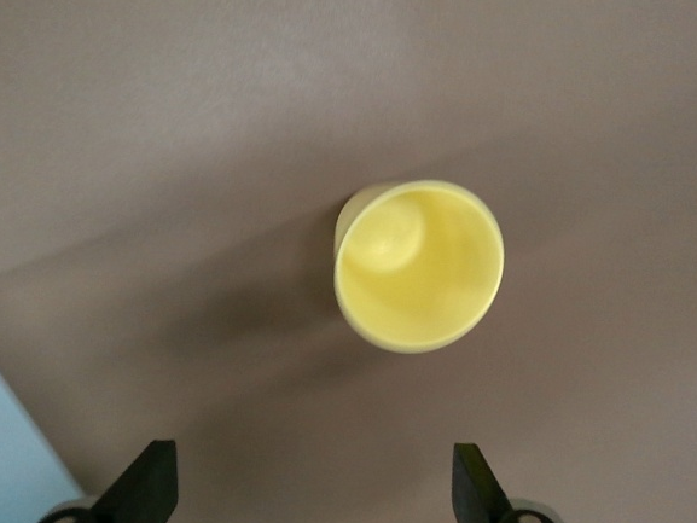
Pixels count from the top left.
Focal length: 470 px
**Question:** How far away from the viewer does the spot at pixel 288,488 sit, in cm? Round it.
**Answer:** 32 centimetres.

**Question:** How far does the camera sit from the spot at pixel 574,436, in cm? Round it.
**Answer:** Somewhere near 35 centimetres.

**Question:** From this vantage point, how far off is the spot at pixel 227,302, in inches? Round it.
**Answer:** The spot at pixel 227,302 sits about 11 inches away.

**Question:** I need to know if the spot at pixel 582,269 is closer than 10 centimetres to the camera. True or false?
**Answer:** False.

